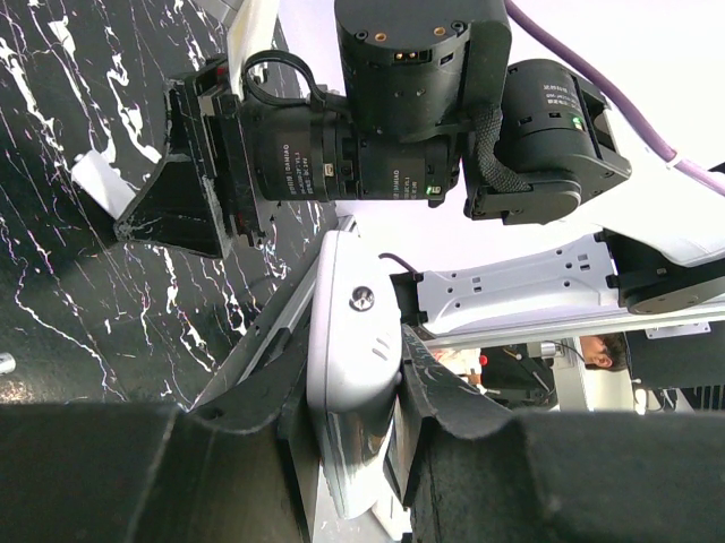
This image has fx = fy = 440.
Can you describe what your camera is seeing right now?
My gripper is holding a smooth white object near a black marble-patterned surface, with a black and white robot arm beside it and a person in the background.
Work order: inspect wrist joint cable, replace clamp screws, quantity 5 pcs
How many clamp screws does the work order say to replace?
The work order says to replace 5 clamp screws.
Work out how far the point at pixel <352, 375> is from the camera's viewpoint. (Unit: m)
About 0.089 m.
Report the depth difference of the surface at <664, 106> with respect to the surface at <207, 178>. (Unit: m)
About 0.430 m.
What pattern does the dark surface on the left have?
It has a marble-like pattern of white veins and streaks on black.
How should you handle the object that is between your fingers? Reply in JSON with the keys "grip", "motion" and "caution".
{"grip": "firm but gentle, so the smooth casing doesn't slip or get scratched", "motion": "slow and steady", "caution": "keep it clear of the other robot arm"}
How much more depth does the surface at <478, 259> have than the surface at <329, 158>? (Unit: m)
About 0.598 m.
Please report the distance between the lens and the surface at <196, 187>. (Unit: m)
About 0.245 m.
